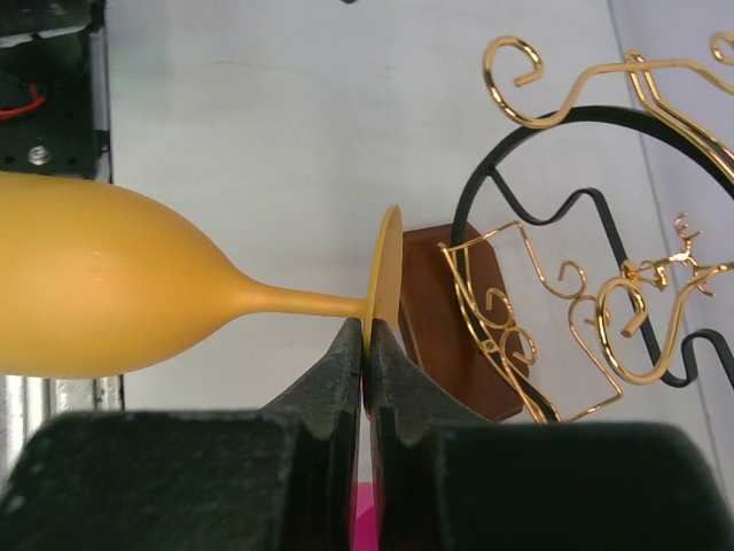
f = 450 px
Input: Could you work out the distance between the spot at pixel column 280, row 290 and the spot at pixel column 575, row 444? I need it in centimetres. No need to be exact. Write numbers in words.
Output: fourteen centimetres
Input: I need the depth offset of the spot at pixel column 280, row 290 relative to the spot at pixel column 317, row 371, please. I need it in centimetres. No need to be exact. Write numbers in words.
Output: seven centimetres
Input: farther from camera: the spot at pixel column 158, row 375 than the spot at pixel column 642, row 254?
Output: no
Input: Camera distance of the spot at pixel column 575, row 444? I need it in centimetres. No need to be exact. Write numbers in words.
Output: three centimetres
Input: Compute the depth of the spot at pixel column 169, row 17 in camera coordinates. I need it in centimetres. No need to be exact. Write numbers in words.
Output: forty-one centimetres
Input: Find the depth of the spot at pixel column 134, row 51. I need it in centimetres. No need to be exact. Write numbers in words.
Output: forty centimetres
